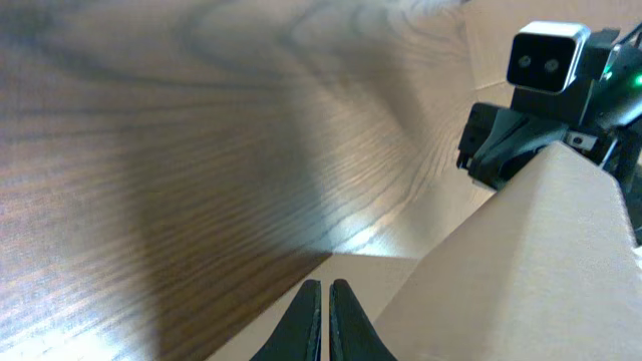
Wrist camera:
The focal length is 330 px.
For the surface at x=217, y=160 and the surface at x=288, y=241, whose distance to the camera is larger?

surface at x=288, y=241

Not the pixel distance, the real one: how far is the surface at x=628, y=151 from the surface at x=329, y=57? Report lengths in mm. Leave out the unit.

293

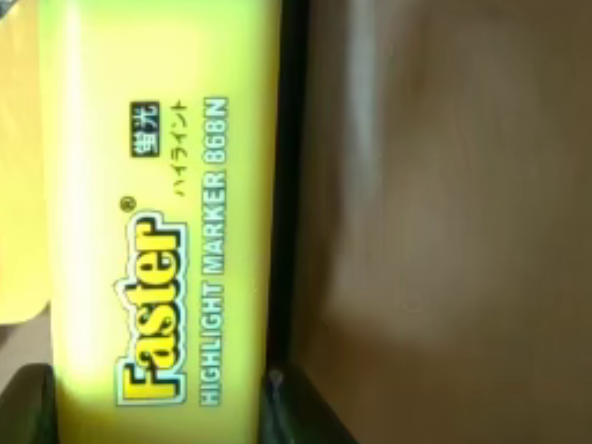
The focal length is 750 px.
For the surface at x=465, y=389 and the surface at x=341, y=267, whose distance to the camera is larger?

surface at x=341, y=267

Not the pixel distance, the real one: how far is the surface at x=186, y=89 from the surface at x=280, y=391? Report lengths in mm. Leave out the unit.

36

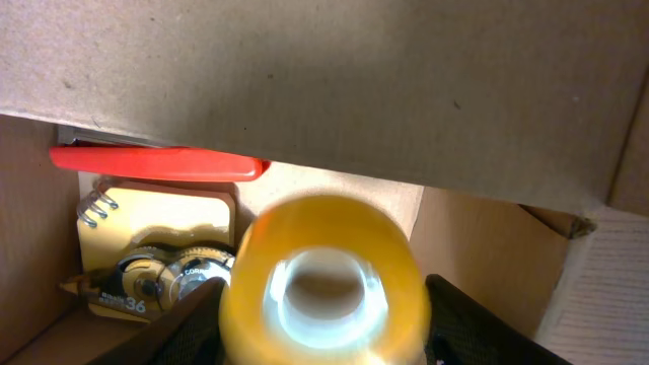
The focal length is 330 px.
For the surface at x=167, y=125 and the surface at x=432, y=224, whose distance to the camera is larger?

surface at x=432, y=224

Not the pixel distance, the real one: how far is the surface at x=251, y=291 from the surface at x=438, y=239? Report lengths in mm. Leave out the unit.

81

